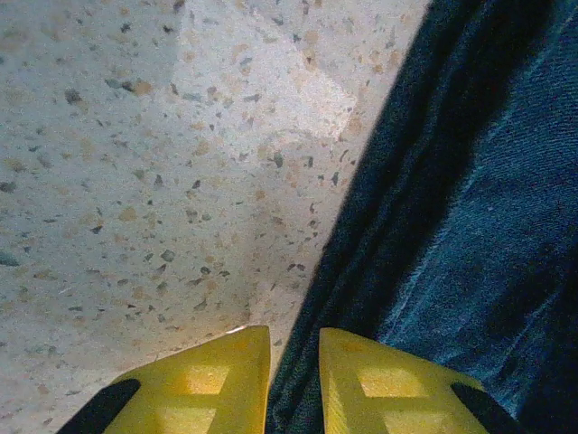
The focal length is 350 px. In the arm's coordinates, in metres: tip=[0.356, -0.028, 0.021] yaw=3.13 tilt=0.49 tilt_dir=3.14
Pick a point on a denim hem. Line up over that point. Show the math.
Denim hem: at (470, 226)
Where the gripper would land: (277, 321)
Error right in the image ≈ 0.062 m
Error up in the image ≈ 0.020 m
Image right, in the arm's axes = (cos(yaw), sin(yaw)) = (cos(3.13), sin(3.13)) = (-1.000, 0.012)
Image up, in the arm's axes = (-sin(yaw), cos(yaw)) = (-0.012, -1.000)
Move = error right · image right + error up · image up = 0.062 · (-1.000, 0.012) + 0.020 · (-0.012, -1.000) = (-0.062, -0.019) m
Goal = tip + move = (0.356, -0.028) + (-0.062, -0.019) = (0.294, -0.047) m
Length of the move = √((-0.062)² + (-0.019)²) = 0.065 m
Lined up already (within 0.02 m)? 0.065 ≥ 0.02, so no
